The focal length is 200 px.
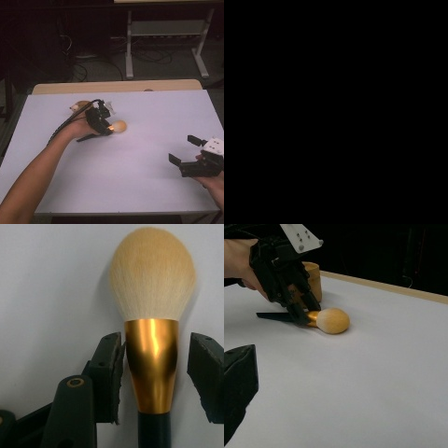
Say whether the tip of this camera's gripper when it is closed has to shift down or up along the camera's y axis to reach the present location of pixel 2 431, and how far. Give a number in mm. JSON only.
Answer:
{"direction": "down", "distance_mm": 17}

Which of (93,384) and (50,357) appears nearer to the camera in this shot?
(93,384)

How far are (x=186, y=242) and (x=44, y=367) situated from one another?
12.1 cm

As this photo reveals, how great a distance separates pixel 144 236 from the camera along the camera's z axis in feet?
0.324

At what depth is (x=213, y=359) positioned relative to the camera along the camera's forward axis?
7.1 cm

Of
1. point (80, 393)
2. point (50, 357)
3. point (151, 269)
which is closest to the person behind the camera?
point (80, 393)

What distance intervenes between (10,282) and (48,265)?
27mm

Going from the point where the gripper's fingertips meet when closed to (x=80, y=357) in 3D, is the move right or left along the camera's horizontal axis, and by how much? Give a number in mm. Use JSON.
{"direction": "left", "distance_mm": 43}

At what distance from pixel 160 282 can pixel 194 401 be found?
0.232 ft

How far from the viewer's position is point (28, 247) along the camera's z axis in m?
0.146

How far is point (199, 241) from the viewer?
0.126 metres

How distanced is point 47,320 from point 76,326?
1.9 cm

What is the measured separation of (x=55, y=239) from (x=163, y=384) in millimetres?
120

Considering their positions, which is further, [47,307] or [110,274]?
[47,307]

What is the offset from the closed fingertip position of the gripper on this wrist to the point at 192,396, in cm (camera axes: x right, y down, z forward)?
(2.3, 2.8, 0.2)

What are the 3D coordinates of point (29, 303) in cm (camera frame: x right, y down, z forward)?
(-5.3, -2.1, 14.0)

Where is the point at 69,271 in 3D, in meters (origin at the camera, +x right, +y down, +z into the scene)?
(-0.028, -0.043, 0.139)

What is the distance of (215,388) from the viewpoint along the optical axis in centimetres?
6.8

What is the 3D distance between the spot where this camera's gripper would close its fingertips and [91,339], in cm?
4.1

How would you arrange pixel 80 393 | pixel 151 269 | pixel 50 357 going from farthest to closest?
pixel 50 357
pixel 151 269
pixel 80 393

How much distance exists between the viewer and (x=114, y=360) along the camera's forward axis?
7.9cm

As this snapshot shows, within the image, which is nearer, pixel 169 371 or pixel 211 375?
pixel 211 375

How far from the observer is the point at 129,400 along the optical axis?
0.120 metres

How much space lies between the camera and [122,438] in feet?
0.385

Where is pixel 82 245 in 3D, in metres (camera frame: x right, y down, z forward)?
(-0.019, -0.061, 0.140)

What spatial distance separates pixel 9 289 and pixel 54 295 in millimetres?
31

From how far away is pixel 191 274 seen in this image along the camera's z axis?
10.1 cm
